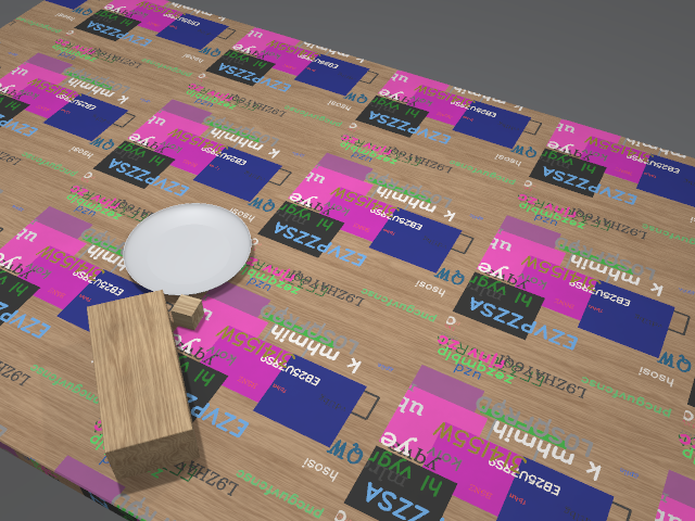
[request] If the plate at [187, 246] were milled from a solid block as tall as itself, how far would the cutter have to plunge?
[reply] 1.6 centimeters
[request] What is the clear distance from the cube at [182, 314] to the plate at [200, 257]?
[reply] 1.1 centimeters
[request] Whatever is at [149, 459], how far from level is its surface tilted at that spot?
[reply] 90°
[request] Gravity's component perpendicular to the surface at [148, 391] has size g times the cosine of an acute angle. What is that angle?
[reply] 0°
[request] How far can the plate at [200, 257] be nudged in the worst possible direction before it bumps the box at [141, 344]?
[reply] 3.3 centimeters
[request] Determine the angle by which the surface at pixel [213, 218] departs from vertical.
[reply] 71°
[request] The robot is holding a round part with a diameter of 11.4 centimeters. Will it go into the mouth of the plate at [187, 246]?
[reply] Yes
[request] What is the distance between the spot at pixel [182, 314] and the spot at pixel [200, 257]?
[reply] 14.2 centimeters
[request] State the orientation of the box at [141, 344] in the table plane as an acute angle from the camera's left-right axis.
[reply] 72°
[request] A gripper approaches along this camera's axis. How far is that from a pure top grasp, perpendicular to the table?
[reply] 43°
